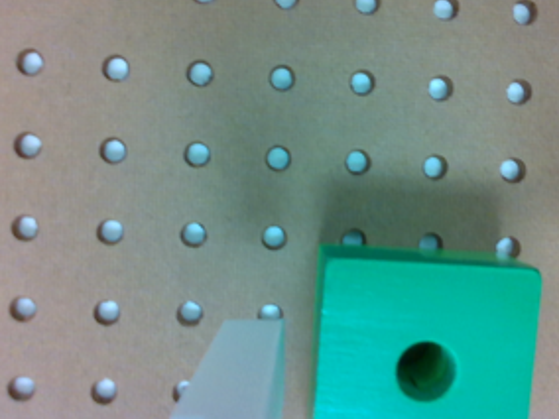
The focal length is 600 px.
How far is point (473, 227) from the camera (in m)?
0.20
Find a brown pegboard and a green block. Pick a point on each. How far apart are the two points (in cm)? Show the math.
Brown pegboard: pixel (71, 20), depth ≈ 18.5 cm
Green block: pixel (426, 335), depth ≈ 16.5 cm
Offset in the image plane ≈ 13.8 cm
Depth offset = 18.5 − 16.5 = 2.0 cm
Straight-line distance = √(offset in the image plane² + depth offset²) = √(13.8² + 2.0²) = 13.9 cm
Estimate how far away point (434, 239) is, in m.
0.20
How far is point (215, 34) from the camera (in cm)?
18.8
